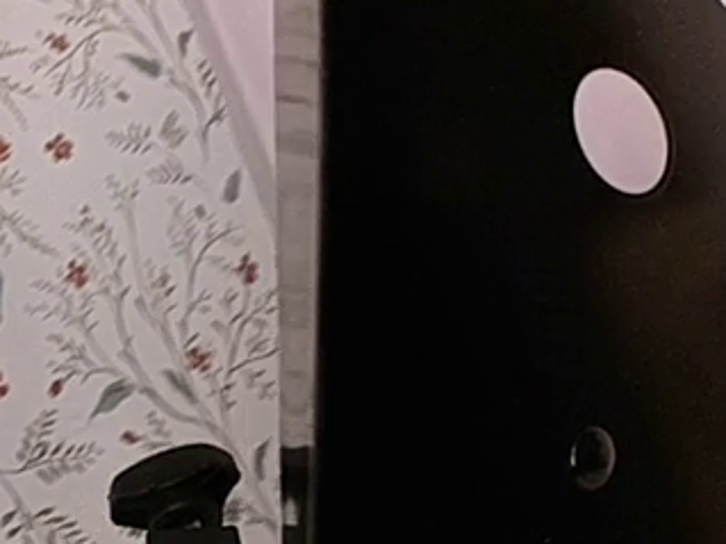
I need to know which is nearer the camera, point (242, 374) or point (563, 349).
point (563, 349)
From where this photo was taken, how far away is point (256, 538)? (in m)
about 0.442 meters
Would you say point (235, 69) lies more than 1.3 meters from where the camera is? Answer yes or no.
no
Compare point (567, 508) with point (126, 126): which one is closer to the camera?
point (567, 508)
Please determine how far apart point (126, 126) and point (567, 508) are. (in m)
about 0.398 meters
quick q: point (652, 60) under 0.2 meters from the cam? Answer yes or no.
yes
